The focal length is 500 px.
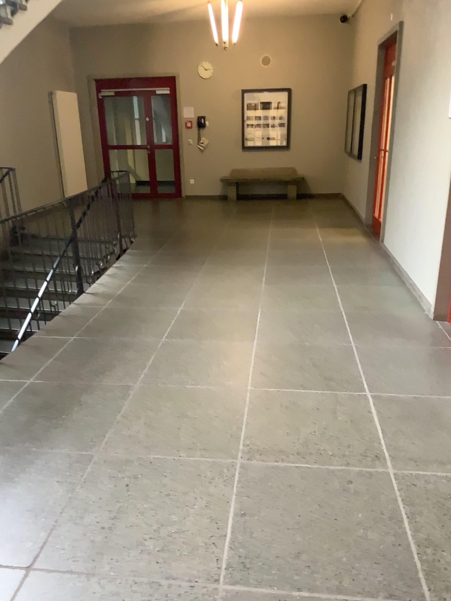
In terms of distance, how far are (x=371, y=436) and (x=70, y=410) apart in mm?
1618

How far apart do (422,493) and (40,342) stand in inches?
108

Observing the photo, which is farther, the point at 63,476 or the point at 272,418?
the point at 272,418

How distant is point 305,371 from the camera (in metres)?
3.17

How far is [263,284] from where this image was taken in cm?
479

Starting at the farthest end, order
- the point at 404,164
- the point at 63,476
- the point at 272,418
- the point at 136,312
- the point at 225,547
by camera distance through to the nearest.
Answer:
the point at 404,164 > the point at 136,312 > the point at 272,418 > the point at 63,476 > the point at 225,547

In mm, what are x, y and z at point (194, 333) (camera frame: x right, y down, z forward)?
(-223, 298, 3760)

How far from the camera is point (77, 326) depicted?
12.9 feet

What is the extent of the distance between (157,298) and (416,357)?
224 centimetres

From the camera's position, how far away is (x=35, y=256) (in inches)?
150

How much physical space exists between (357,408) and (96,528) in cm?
149

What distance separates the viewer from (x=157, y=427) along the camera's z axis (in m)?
2.62

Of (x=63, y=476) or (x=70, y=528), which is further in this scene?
(x=63, y=476)

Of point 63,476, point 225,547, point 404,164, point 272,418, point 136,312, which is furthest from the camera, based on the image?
point 404,164

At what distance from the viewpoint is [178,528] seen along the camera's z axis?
6.39 feet

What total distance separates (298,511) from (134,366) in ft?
5.28

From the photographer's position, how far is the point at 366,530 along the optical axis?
1.91m

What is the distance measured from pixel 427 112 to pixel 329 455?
324 cm

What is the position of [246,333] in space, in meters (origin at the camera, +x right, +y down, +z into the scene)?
(0.17, 0.30, 3.74)

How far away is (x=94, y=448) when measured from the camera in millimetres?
2447

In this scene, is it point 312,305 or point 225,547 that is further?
point 312,305

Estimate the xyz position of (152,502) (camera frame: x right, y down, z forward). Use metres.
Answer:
(-0.30, 0.87, 2.09)

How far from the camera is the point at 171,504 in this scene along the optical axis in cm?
207
